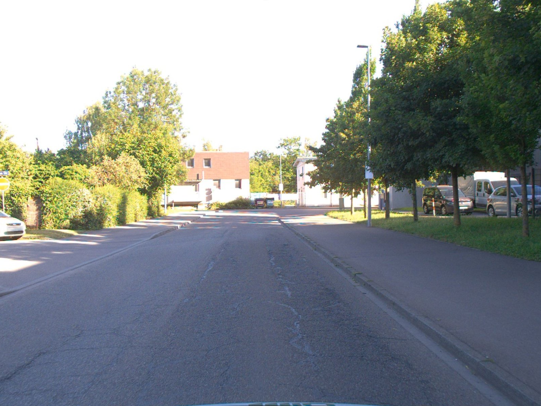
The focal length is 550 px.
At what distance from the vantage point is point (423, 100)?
18031 millimetres

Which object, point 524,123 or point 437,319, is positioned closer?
point 437,319

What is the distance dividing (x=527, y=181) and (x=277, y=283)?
8.44 m

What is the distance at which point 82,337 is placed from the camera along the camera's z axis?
21.3 ft

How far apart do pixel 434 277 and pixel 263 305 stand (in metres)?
3.69

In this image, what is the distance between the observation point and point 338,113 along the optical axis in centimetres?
3709

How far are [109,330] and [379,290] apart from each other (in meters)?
4.51

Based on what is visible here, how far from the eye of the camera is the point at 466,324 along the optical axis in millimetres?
6461

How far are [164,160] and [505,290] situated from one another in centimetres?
3717

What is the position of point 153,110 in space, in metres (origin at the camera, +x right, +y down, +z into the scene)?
(-12.58, -9.46, 58.52)

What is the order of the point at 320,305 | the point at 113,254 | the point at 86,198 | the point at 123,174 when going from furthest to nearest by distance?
the point at 123,174
the point at 86,198
the point at 113,254
the point at 320,305

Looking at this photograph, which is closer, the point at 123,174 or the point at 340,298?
the point at 340,298

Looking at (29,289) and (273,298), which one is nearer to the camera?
(273,298)

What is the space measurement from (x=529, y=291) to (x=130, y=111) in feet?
177

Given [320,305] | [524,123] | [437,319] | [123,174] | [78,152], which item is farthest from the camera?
[78,152]

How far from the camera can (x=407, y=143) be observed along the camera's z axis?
18444 millimetres

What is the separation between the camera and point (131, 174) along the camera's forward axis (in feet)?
118

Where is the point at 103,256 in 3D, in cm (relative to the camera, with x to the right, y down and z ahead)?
(-512, 155, 1670)

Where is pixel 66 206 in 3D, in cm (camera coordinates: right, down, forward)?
(-1033, 15, 2745)

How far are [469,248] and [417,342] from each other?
30.9ft

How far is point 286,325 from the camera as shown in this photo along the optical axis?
6951 mm

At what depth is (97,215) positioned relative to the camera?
28.8m

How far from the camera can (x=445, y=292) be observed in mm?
8687
